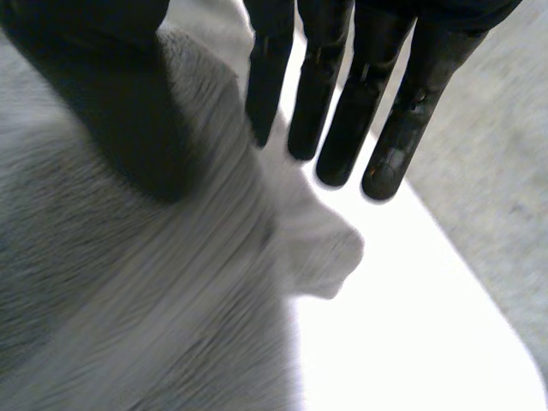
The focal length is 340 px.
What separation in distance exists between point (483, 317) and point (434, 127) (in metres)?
0.29

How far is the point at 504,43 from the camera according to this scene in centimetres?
44.3

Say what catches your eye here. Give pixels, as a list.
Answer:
- towel (129, 300)
- tabletop (411, 325)

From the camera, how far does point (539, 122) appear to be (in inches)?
17.48

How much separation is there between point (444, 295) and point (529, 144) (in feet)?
0.78

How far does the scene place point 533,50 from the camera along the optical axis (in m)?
0.43

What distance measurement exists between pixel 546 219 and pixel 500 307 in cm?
15.7

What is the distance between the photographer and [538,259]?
1.589 ft

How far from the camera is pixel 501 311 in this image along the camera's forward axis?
20.77 inches

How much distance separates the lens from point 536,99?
44.0 cm

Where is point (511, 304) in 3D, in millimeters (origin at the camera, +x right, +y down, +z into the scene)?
(373, 158, 518)

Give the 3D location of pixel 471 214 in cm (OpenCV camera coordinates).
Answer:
(30.9, 1.8, 51.7)

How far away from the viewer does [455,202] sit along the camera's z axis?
525 mm

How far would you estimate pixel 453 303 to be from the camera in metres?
0.46

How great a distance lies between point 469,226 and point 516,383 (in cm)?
22.4
